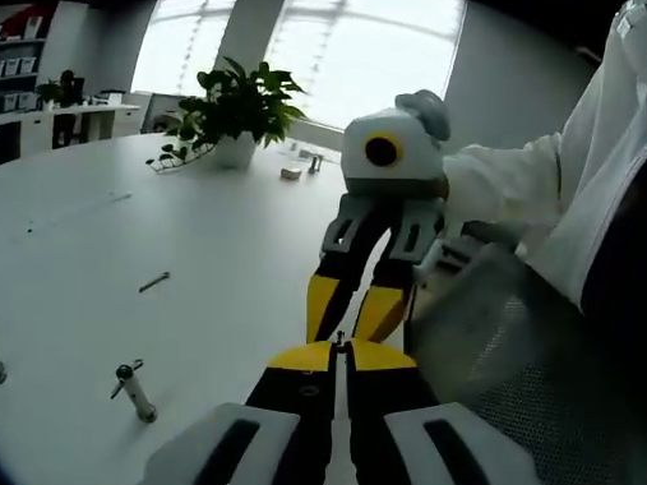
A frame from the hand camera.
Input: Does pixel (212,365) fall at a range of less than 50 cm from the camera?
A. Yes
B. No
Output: A.
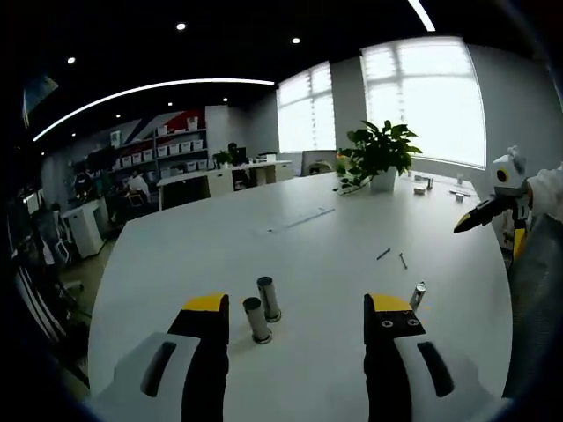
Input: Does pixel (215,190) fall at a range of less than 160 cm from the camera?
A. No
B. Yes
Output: A.
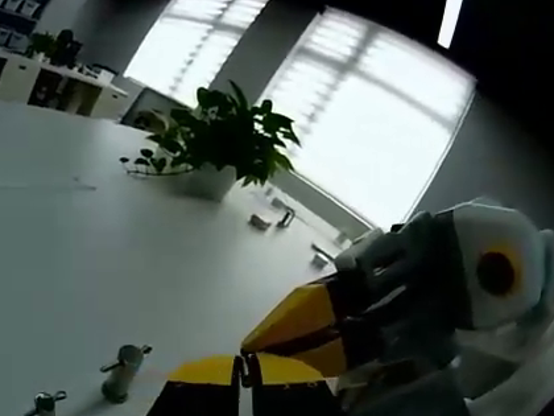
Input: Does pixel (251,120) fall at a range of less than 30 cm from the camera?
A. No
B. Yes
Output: A.
